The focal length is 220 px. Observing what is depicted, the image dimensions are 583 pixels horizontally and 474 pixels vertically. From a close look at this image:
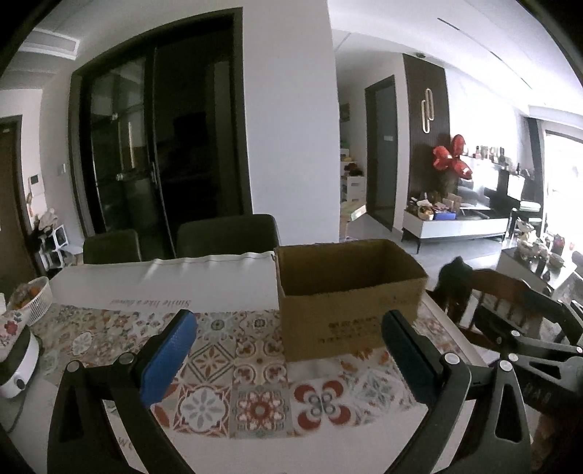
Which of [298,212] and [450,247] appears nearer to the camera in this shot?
[298,212]

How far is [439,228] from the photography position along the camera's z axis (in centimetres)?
205.5

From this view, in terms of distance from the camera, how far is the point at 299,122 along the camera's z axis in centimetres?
125.0

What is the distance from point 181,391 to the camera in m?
0.285

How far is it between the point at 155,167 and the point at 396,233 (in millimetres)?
2750

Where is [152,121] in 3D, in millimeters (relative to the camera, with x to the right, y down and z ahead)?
(-984, -908, 1204)

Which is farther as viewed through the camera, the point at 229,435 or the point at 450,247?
the point at 450,247

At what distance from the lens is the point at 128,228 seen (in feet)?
5.009

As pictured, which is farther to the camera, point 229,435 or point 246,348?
point 246,348

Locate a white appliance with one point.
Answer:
(18, 361)

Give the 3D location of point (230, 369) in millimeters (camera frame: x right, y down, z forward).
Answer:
(-100, 209, 335)

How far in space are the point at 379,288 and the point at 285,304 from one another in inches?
5.14

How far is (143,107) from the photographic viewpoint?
114.5cm

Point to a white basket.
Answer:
(35,302)

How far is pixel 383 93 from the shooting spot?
2.421 meters

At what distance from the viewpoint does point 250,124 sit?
1223 millimetres

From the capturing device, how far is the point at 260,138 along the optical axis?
4.159 feet

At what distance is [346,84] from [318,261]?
4047 mm

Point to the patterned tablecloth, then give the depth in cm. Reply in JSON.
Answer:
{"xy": [262, 365], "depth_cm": 34.6}

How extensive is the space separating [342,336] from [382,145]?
3.298 meters
